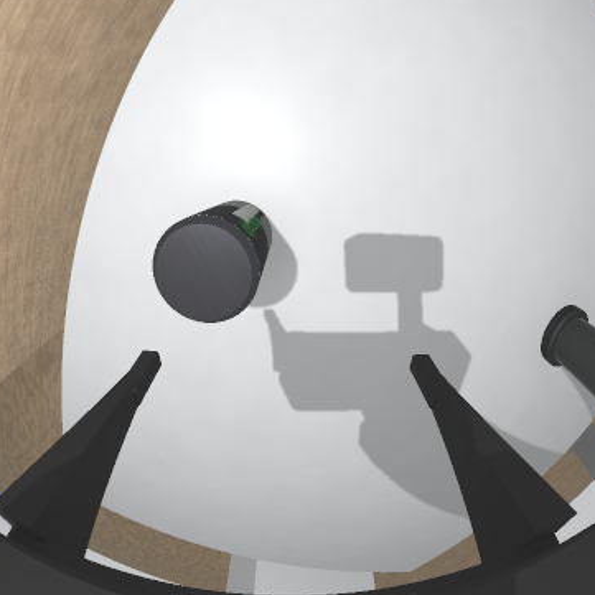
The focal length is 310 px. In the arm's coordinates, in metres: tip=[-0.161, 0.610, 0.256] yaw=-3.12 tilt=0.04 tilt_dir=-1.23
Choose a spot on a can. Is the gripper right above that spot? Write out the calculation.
Can: at (213, 261)
Spot straight below the gripper: (290, 247)
Gap right in the picture ≈ -0.043 m
Gap up in the picture ≈ 0.020 m, ignoring height (the point only appears below the landing spot because of the viewpoint)
Picture right, in the arm's axes = (cos(yaw), sin(yaw)) = (cos(-3.12), sin(-3.12)) = (-1.000, -0.022)
Picture up, in the arm's axes = (-sin(yaw), cos(yaw)) = (0.022, -1.000)
Move = gap right × picture right + gap up × picture up = -0.043 × (-1.000, -0.022) + 0.020 × (0.022, -1.000) = (0.043, -0.019) m
New position = tip + move = (-0.161, 0.610) + (0.043, -0.019) = (-0.118, 0.591) m
Distance to move = √(0.043² + (-0.019)²) = 0.047 m
Lined up (within 0.02 m)? 0.047 ≥ 0.02, so no
